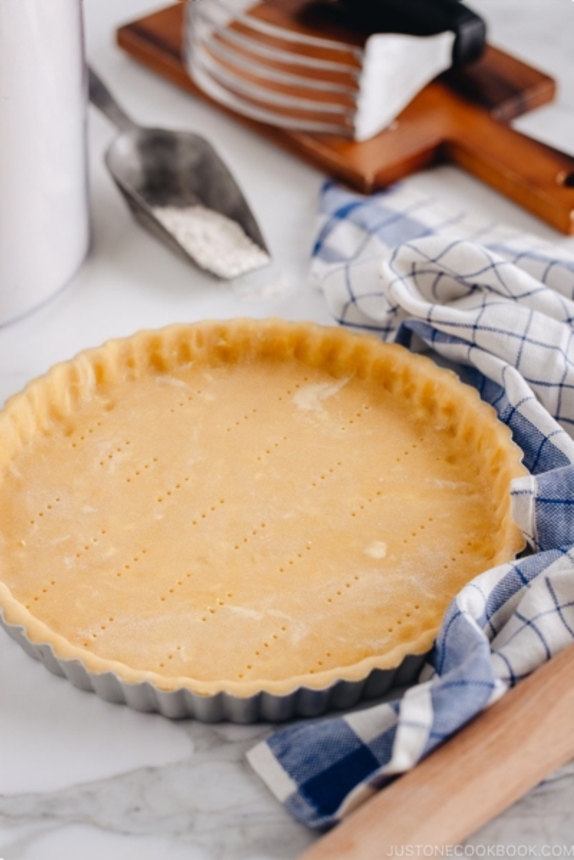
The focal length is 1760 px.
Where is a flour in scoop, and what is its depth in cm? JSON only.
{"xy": [213, 240], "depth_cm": 103.0}
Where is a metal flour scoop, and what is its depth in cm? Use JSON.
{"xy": [182, 192], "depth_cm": 106.4}
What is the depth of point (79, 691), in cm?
83.5
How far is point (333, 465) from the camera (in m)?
0.901
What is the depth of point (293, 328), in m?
0.948
